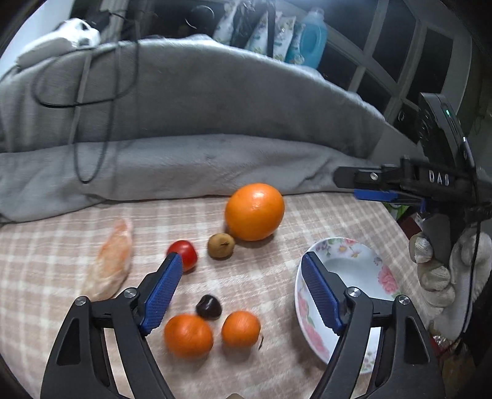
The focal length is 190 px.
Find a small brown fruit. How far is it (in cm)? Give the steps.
Position in the image: (221, 244)
Edge pixels: (207, 245), (234, 245)
Apparent size = 234 − 207 = 27 px
True size ≈ 2.8 cm
Distance = focal length × true size / apparent size = 190 × 2.8 / 27 = 19.7 cm
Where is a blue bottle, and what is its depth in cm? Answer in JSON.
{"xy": [306, 49], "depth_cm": 44.3}
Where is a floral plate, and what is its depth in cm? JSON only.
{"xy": [357, 265], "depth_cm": 21.7}
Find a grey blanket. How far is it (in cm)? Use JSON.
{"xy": [212, 118], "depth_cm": 23.8}
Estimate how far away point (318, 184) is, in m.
0.340
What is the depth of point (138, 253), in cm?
17.8
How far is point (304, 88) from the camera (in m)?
0.241
